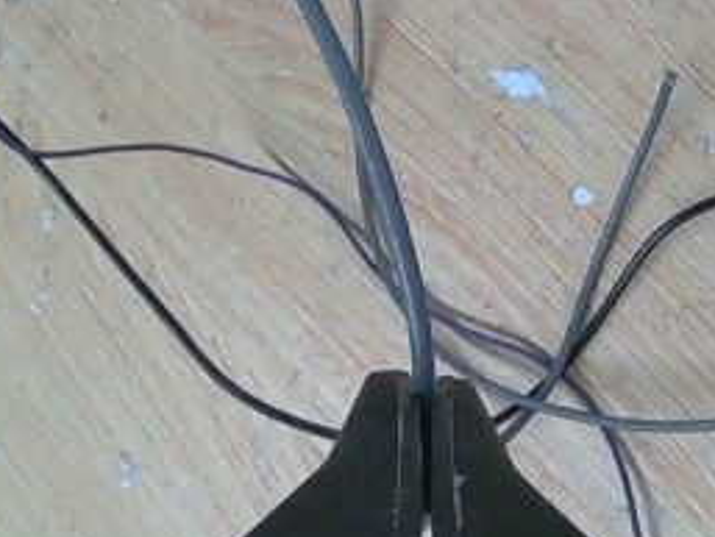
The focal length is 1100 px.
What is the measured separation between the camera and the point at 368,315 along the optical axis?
1.001 ft

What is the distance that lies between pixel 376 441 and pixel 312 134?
21.1cm

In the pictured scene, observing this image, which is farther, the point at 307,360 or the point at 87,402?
the point at 87,402

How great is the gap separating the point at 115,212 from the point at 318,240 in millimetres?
76

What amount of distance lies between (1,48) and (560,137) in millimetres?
203

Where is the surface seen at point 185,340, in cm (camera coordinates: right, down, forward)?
(-4.7, 2.0, 30.8)

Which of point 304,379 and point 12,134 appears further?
point 12,134

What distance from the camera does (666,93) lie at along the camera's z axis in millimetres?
265

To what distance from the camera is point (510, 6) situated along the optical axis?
0.944ft

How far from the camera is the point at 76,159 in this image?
361mm

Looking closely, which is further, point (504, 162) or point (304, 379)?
point (304, 379)

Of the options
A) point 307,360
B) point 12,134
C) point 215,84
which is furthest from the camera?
point 12,134

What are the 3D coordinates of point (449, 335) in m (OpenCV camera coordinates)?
(0.025, 0.018, 0.293)

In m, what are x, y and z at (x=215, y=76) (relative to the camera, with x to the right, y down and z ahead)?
(-0.042, -0.058, 0.335)

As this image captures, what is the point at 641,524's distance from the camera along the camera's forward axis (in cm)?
26.4

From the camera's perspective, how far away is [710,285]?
10.16 inches

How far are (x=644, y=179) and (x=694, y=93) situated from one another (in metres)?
0.024

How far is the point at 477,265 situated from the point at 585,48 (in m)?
0.063

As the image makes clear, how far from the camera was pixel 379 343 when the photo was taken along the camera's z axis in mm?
303

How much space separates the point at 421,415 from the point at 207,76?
231mm

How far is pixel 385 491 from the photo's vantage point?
0.099 m

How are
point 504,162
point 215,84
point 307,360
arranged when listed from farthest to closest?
point 215,84 > point 307,360 > point 504,162

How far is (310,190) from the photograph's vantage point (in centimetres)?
31.6
